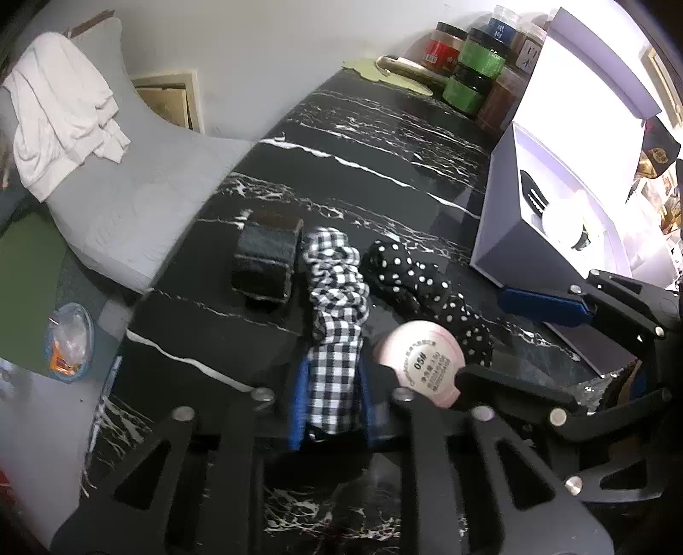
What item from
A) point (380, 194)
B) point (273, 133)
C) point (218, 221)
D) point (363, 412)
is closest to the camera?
point (363, 412)

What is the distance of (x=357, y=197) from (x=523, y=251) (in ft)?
0.413

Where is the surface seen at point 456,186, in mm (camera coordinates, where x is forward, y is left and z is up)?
(222, -118, 84)

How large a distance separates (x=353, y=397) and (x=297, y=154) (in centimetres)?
18.9

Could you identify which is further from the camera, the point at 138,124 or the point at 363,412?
the point at 138,124

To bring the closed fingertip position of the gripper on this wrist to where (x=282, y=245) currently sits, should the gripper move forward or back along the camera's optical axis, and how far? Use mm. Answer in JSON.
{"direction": "back", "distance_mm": 20}

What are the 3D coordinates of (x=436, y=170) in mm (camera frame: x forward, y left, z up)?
(228, -101, 100)

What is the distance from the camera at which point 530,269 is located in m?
0.144

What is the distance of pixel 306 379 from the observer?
3.62 inches

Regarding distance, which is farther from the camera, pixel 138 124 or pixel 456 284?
pixel 138 124

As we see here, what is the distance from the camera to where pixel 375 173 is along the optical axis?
20.7 cm

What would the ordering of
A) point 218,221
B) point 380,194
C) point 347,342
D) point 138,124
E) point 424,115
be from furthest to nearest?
1. point 138,124
2. point 424,115
3. point 380,194
4. point 218,221
5. point 347,342

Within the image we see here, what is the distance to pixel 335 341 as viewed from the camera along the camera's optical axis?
10.0cm

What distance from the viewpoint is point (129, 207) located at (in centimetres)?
45.7

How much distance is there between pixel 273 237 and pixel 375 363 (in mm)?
68

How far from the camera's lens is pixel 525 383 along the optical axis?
73 millimetres

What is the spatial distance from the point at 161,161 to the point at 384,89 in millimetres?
569

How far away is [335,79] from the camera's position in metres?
0.312

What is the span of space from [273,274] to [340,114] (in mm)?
228

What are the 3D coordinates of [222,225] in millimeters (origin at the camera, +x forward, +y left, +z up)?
(158, 72, 32)

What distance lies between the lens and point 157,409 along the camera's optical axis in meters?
0.099

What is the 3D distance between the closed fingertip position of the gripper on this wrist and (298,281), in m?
0.040

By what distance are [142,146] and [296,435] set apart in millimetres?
778

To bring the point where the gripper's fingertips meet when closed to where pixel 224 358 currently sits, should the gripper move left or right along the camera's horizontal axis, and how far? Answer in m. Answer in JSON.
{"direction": "left", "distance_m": 0.055}

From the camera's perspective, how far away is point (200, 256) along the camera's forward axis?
14.6cm

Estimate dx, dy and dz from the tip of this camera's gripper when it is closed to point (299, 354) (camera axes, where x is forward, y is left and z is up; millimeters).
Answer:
(-32, 13, 3)

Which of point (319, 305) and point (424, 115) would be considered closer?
point (319, 305)
